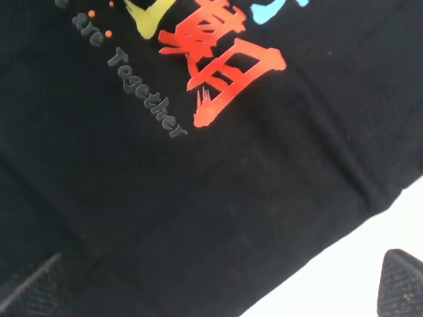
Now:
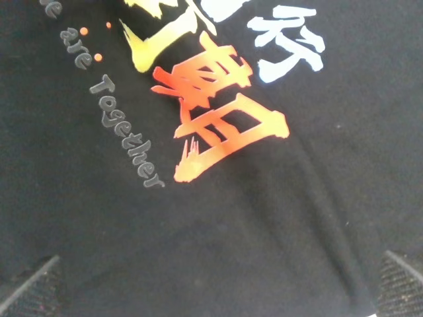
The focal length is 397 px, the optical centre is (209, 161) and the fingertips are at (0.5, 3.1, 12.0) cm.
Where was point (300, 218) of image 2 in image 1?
[307, 139]
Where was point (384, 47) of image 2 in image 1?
out of view
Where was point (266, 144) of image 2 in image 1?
[267, 79]
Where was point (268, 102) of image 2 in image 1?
[263, 41]
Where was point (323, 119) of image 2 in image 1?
[315, 49]
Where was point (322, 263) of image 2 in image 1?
[334, 174]
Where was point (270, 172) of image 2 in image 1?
[275, 103]
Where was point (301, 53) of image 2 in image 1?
out of view
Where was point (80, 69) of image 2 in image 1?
[95, 47]
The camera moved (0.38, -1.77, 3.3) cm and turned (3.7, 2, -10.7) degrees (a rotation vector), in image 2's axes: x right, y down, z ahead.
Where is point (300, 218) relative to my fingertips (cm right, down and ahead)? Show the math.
Match in image 1: (307, 139)
Lens distortion: small
Corrected for the turn = (307, 139) rotated by (-3.7, -2, 10.7) degrees = (292, 182)
Disparity in y = 182 - 218 = -36 px
Pixels from centre = 182 - 161 = 21 px
Depth = (focal length * move down - pixels from centre * move ahead) / disparity = (397 * (-1.77) - 21 * 3.3) / (-36) = (-702.69 - 69.3) / (-36) = -771.99 / (-36) = 21.4 cm
Right of the camera = (x - centre x) * depth / focal length = (300 - 209) * 21.4 / 397 = 4.9 cm
Down from the camera = (y - centre y) * depth / focal length = (218 - 161) * 21.4 / 397 = 3.1 cm
Offset = (right, down, depth) - fingertips = (4.9, 3.1, 21.4) - (0.5, 3.1, 12.0) = (4.4, 0.0, 9.4) cm
Between the fingers? no
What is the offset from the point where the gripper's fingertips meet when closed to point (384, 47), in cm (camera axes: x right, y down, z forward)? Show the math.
Match in image 1: out of view, so can't triangulate
Depth by eye ≈ 21.2 cm
Right of the camera ≈ 9.2 cm
Down from the camera ≈ -6.0 cm
Offset = (right, down, depth) - fingertips = (9.2, -6.0, 21.2) - (0.5, 3.1, 12.0) = (8.7, -9.1, 9.2) cm
Between the fingers? no
